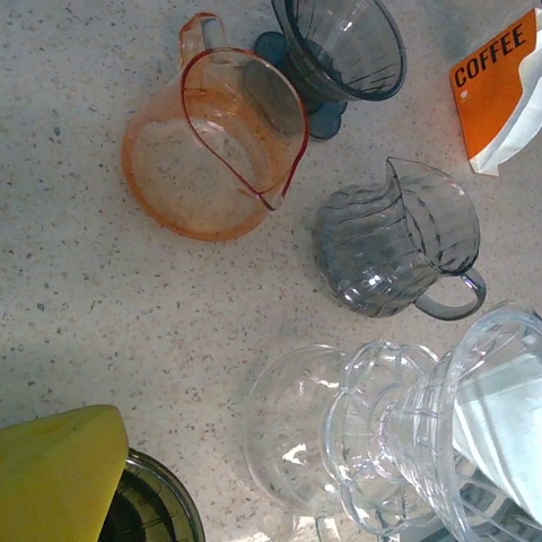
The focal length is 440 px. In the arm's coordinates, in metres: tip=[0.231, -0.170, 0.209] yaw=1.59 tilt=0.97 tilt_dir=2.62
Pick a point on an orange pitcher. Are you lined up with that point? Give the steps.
Orange pitcher: at (215, 185)
Going straight down, the gripper lands at: (131, 416)
Error right in the picture: about 0.034 m
Error up in the picture: about 0.154 m
Picture right, in the arm's axes = (cos(yaw), sin(yaw)) = (cos(1.59), sin(1.59)) = (-0.019, 1.000)
Picture up, in the arm's axes = (-sin(yaw), cos(yaw)) = (-1.000, -0.019)
Move = error right * picture right + error up * picture up = 0.034 * (-0.019, 1.000) + 0.154 * (-1.000, -0.019) = (-0.155, 0.031) m
New position = tip + move = (0.231, -0.170) + (-0.155, 0.031) = (0.076, -0.139) m
Length of the move = sqrt((-0.155)^2 + 0.031^2) = 0.158 m
Lined up (within 0.02 m)? 0.158 >= 0.02, so no
